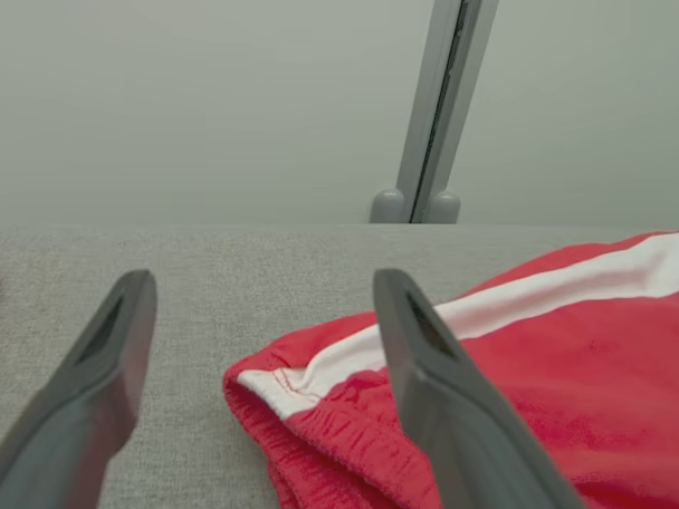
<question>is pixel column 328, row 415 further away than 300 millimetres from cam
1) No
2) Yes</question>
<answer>1)</answer>
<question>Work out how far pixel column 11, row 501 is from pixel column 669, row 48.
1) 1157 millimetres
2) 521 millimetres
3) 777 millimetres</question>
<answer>3)</answer>
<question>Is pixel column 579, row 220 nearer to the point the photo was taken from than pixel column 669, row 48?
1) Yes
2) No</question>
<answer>2)</answer>
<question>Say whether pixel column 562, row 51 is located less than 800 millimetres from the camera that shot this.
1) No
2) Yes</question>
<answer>2)</answer>
